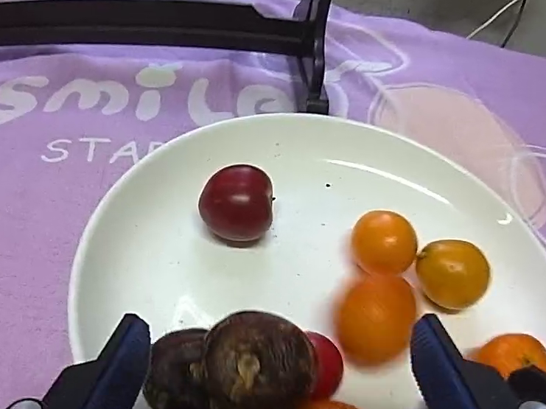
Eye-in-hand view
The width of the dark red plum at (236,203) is 3.8 cm.
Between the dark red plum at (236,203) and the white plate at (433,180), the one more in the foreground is the dark red plum.
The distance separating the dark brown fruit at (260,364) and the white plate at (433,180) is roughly 18.5 cm.
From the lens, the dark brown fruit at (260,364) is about 15.1 cm away.
